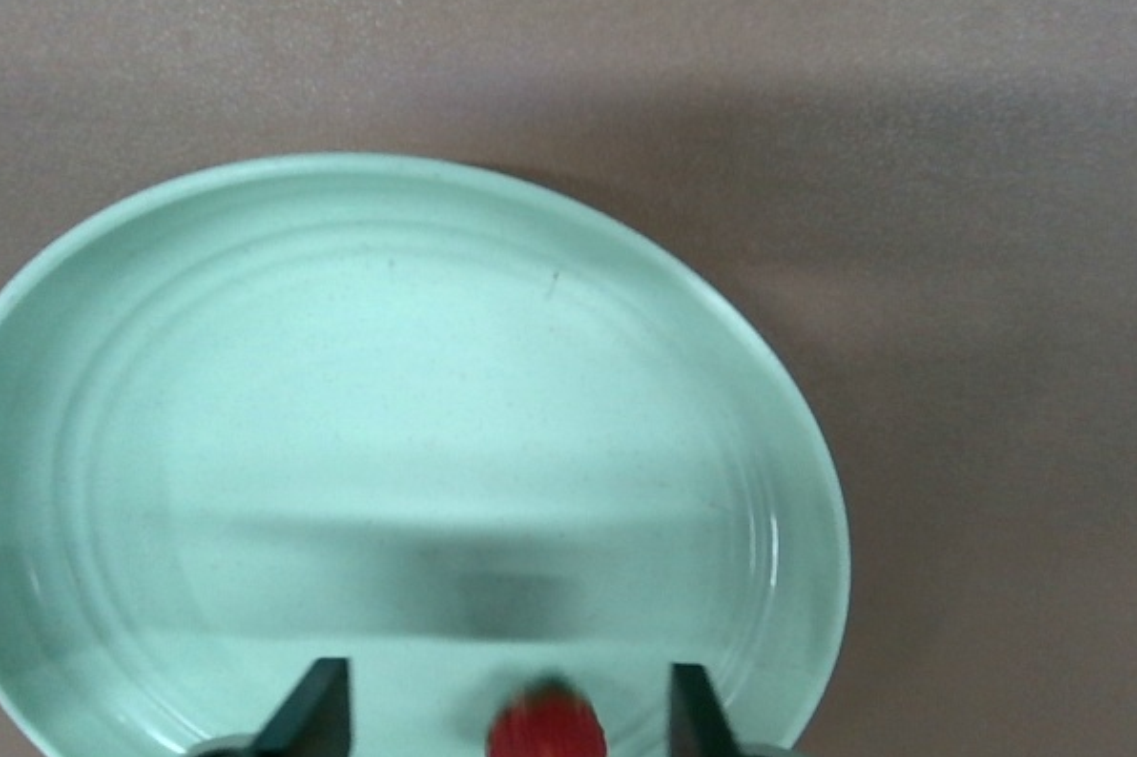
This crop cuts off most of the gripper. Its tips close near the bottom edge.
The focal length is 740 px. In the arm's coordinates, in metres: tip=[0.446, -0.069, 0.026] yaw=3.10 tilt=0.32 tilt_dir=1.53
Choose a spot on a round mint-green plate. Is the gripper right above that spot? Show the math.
Round mint-green plate: pixel (403, 414)
Where the gripper would land: (515, 635)
Offset right in the picture ≈ -0.023 m
Offset up in the picture ≈ 0.062 m
Picture right, in the arm's axes = (cos(yaw), sin(yaw)) = (cos(3.10), sin(3.10)) = (-0.999, 0.042)
Picture up, in the arm's axes = (-sin(yaw), cos(yaw)) = (-0.042, -0.999)
Move = offset right * picture right + offset up * picture up = -0.023 * (-0.999, 0.042) + 0.062 * (-0.042, -0.999) = (0.020, -0.063) m
Goal = tip + move = (0.446, -0.069) + (0.020, -0.063) = (0.466, -0.132) m
Distance to move = sqrt(0.020^2 + (-0.063)^2) = 0.066 m
Lined up (within 0.02 m)? 0.066 >= 0.02, so no
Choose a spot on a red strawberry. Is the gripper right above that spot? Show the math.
Red strawberry: pixel (546, 752)
Where the gripper would land: (515, 635)
Offset right in the picture ≈ 0.008 m
Offset up in the picture ≈ -0.027 m
Picture right, in the arm's axes = (cos(yaw), sin(yaw)) = (cos(3.10), sin(3.10)) = (-0.999, 0.042)
Picture up, in the arm's axes = (-sin(yaw), cos(yaw)) = (-0.042, -0.999)
Move = offset right * picture right + offset up * picture up = 0.008 * (-0.999, 0.042) + (-0.027) * (-0.042, -0.999) = (-0.007, 0.027) m
Goal = tip + move = (0.446, -0.069) + (-0.007, 0.027) = (0.439, -0.042) m
Distance to move = sqrt((-0.007)^2 + 0.027^2) = 0.028 m
Lined up (within 0.02 m)? 0.028 >= 0.02, so no
